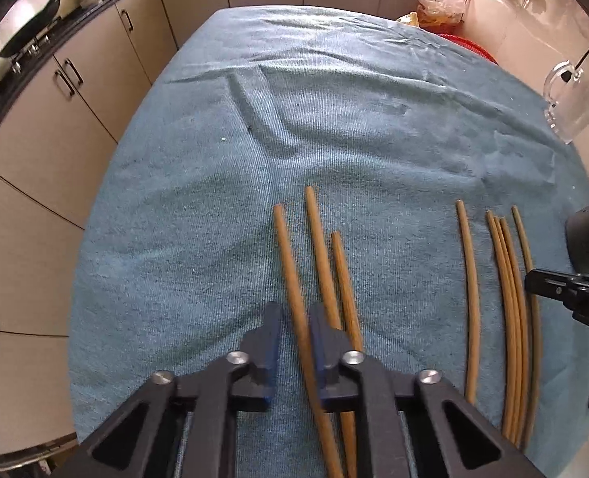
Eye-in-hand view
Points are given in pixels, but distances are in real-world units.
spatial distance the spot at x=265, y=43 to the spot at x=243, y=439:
34.2 centimeters.
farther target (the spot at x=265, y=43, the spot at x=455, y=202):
The spot at x=265, y=43.
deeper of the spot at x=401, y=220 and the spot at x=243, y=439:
The spot at x=401, y=220.
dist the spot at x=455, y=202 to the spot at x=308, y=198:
10.9 centimeters.
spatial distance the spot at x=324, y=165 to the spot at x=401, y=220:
6.0 centimeters.
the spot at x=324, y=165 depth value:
15.5 centimeters.
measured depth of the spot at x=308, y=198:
14.5 centimeters.
